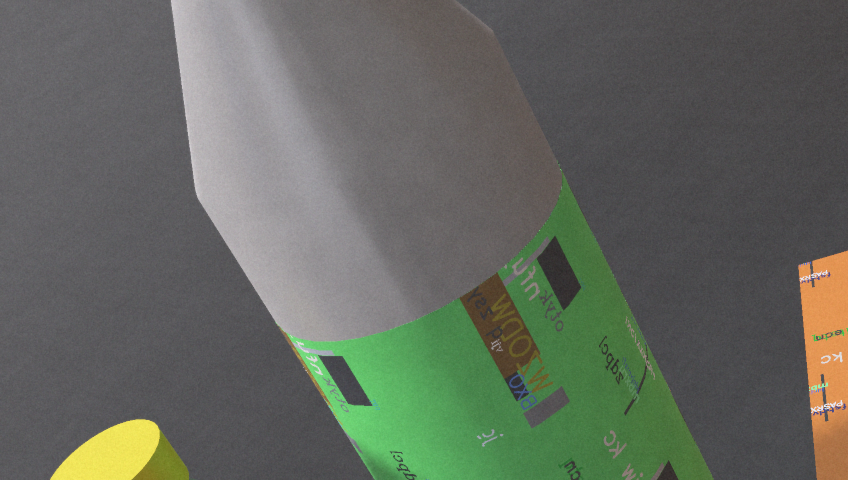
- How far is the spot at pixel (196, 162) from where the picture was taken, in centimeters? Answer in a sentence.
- The spot at pixel (196, 162) lies at roughly 31.7 cm from the camera.
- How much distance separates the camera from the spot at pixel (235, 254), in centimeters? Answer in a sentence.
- Along the camera's viewing axis, the spot at pixel (235, 254) is 32.4 cm out.
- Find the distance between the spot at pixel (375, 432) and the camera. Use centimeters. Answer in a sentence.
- From the lens, the spot at pixel (375, 432) is about 33.3 cm away.
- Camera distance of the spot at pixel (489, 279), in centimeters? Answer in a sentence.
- The camera sees the spot at pixel (489, 279) at a depth of 31.0 cm.
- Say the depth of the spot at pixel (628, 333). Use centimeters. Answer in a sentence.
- The camera depth at the spot at pixel (628, 333) is 34.3 cm.
